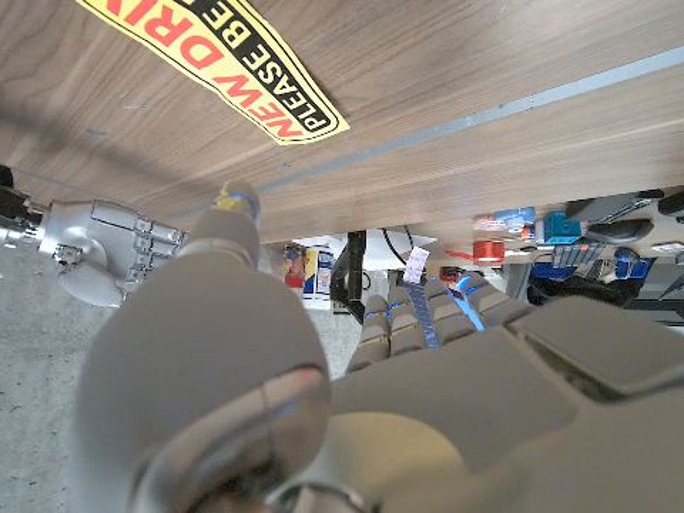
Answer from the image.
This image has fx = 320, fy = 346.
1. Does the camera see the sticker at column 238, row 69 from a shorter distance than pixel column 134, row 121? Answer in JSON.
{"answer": true}
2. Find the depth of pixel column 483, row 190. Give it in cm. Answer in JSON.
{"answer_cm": 47}
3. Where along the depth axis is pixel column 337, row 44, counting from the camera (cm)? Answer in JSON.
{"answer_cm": 25}
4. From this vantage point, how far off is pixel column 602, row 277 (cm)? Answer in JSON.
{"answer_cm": 128}
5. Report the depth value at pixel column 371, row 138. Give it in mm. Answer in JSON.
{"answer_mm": 366}
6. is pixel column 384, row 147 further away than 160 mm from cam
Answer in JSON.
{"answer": true}
